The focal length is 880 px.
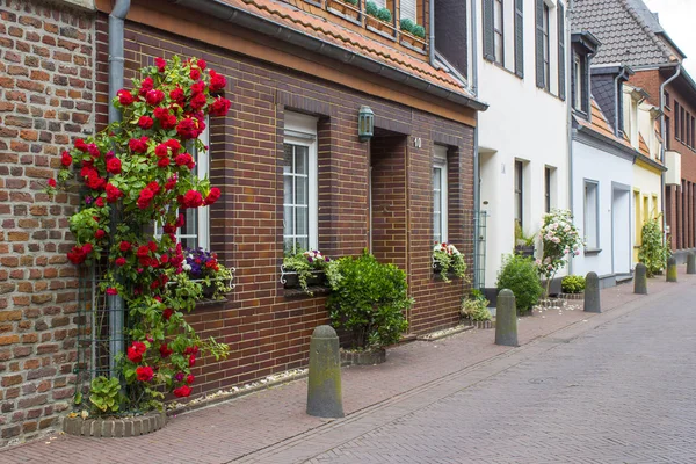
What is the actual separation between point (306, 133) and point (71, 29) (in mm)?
3945

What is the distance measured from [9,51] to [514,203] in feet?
43.2

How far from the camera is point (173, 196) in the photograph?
6.82 m

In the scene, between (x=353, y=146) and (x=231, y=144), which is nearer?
(x=231, y=144)

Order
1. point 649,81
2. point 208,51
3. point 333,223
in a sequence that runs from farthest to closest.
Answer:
point 649,81 > point 333,223 > point 208,51

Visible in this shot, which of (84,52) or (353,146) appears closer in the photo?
(84,52)

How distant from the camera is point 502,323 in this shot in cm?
1238

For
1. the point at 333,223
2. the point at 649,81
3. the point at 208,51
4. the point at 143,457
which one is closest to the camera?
the point at 143,457

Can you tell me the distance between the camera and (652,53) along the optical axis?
34406 mm

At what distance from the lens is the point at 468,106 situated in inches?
573

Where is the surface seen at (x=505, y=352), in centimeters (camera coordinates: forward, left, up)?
(1188, -212, -162)

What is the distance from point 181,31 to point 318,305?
3604mm

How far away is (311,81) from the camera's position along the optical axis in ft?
33.4

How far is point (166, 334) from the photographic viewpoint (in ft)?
24.8

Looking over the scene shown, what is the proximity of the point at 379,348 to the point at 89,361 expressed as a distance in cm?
436

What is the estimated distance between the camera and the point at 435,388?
9.24m

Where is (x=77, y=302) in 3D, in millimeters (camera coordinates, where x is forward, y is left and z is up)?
(6902, 2125, -551)

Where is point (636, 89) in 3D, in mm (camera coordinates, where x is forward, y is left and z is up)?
(28281, -9267, 4568)

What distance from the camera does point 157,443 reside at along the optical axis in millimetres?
6609

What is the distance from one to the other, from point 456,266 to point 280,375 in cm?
517

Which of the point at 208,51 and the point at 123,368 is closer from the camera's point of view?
the point at 123,368

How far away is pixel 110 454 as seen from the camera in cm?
625

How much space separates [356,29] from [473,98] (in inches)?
130
